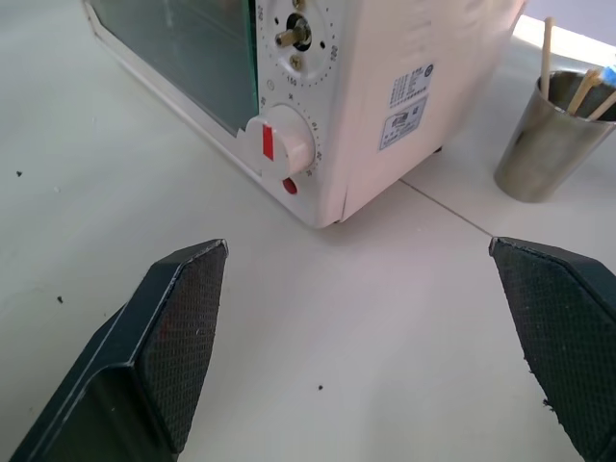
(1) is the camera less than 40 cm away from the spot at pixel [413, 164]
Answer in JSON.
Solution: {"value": true}
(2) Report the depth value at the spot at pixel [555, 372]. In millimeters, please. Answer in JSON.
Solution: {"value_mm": 74}
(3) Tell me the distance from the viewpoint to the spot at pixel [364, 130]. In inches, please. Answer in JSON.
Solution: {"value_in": 8.0}
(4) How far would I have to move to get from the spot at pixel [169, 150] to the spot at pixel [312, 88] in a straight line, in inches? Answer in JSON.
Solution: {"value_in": 7.3}
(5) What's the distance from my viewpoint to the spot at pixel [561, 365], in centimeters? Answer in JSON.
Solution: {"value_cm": 7.3}
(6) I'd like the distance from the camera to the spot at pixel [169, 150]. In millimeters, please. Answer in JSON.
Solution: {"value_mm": 324}
